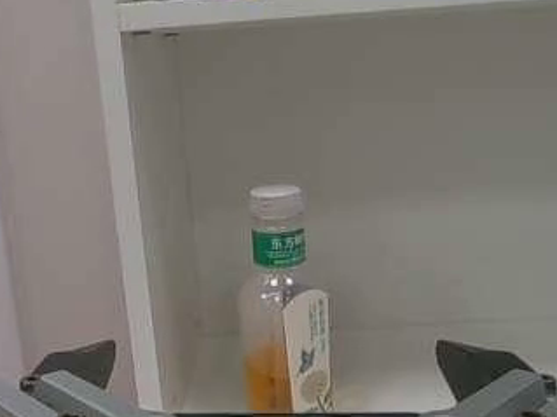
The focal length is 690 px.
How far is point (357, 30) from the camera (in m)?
0.683
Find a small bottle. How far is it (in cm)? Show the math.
Pixel: (283, 335)
Edges: (239, 300), (325, 298)
Size in pixels = sqrt((325 - 239)^2 + (300 - 298)^2) = 86 px
Physical size: about 6.7 cm
Distance from the camera = focal length * physical size / size in pixels = 690 * 6.7 / 86 = 53.8 cm
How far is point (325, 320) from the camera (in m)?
0.532
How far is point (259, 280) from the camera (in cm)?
52.8
